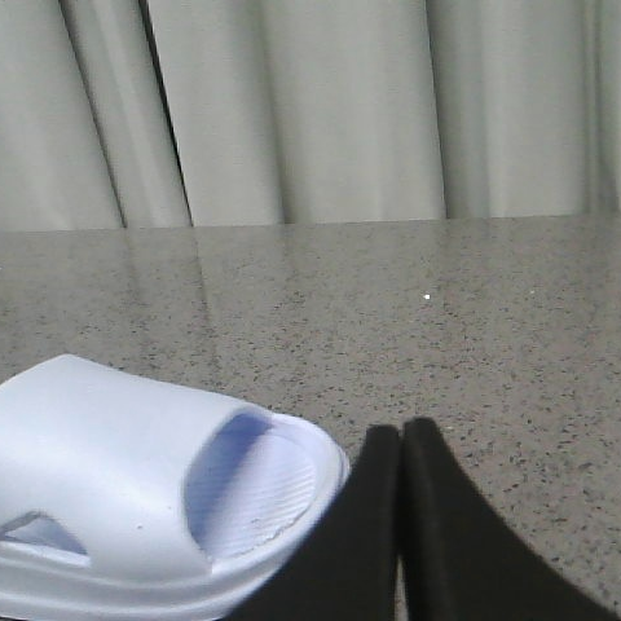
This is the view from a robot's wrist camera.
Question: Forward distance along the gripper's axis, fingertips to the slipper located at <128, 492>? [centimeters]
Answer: 6.8

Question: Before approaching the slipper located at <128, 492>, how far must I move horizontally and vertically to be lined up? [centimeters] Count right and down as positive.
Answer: (-8.5, +5.6)

